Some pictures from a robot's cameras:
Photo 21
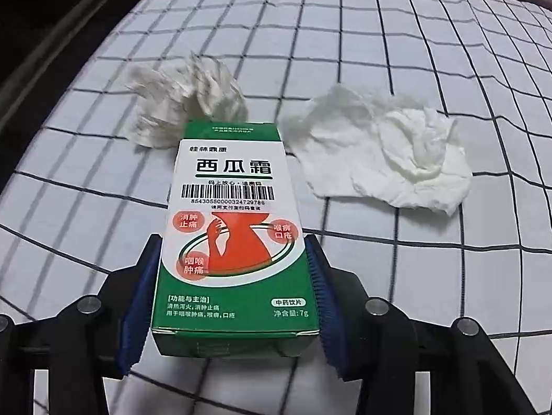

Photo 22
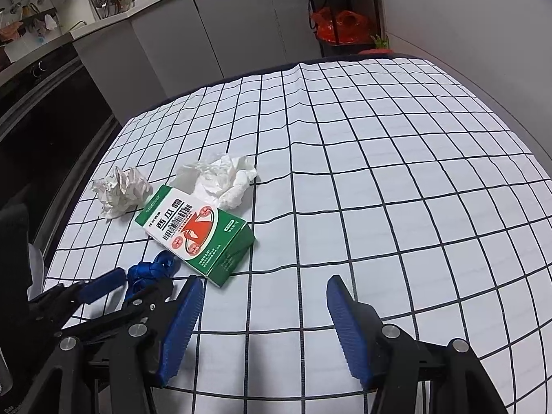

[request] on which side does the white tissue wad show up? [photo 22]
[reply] Left.
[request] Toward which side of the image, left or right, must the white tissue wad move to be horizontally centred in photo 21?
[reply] Left.
